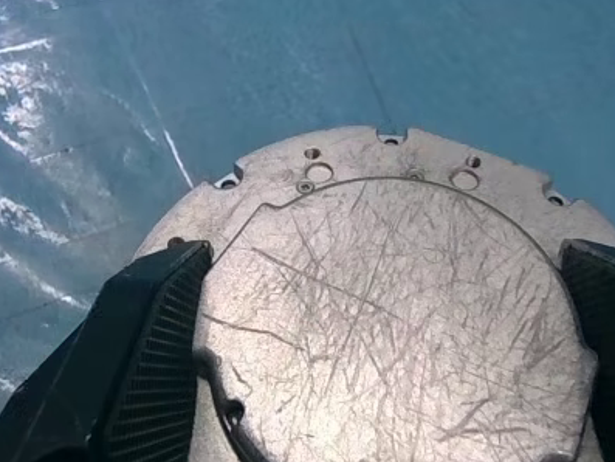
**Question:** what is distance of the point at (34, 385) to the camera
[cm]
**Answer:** 6.7 cm.

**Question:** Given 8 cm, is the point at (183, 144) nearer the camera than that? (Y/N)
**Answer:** N.

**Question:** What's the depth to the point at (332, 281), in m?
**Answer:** 0.095 m.

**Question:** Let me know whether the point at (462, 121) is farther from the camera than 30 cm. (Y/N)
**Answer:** N.

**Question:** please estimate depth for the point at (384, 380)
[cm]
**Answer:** 8.6 cm.

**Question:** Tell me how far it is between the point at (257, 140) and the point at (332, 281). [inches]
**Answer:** 2.7 in.

